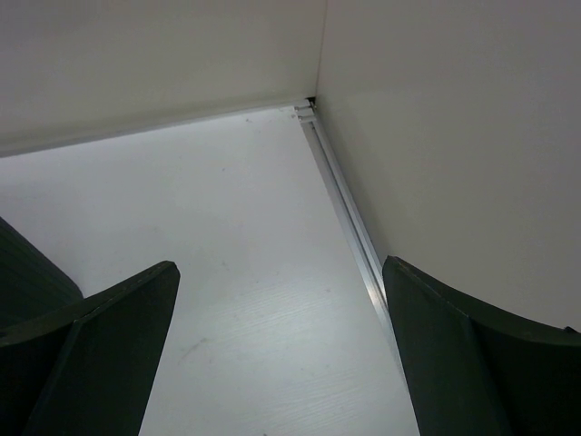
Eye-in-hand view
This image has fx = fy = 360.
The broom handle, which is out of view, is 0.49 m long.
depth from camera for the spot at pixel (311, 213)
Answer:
Its depth is about 26.7 inches.
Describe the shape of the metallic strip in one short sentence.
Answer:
It is long, straight and narrow.
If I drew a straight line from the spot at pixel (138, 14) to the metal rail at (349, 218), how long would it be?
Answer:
The distance is about 19.7 inches.
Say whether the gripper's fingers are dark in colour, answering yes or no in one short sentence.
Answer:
Yes, the gripper's fingers are dark.
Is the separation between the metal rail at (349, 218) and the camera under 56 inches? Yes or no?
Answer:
Yes
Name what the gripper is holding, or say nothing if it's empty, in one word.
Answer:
Nothing
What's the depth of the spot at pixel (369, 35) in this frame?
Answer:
21.1 inches or so.
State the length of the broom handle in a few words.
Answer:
0.49 m long
